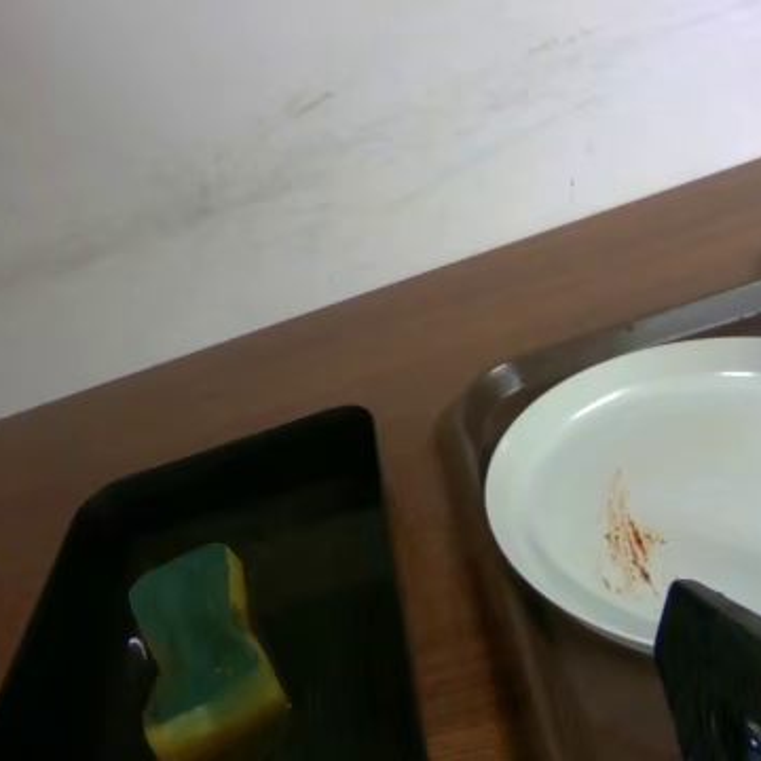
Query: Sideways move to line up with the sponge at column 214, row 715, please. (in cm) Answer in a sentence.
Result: Laterally, the sponge at column 214, row 715 lies away from the gripper tips by 4 centimeters left.
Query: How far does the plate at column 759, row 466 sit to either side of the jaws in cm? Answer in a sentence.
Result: The lateral move that lines the hand up with the plate at column 759, row 466 is 19 centimeters right.
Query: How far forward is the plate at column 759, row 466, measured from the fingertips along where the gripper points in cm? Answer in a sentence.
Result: The forward offset of the plate at column 759, row 466 from the gripper's fingertips along the approach axis is 18 centimeters.
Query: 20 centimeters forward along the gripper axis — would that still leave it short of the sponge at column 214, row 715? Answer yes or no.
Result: No
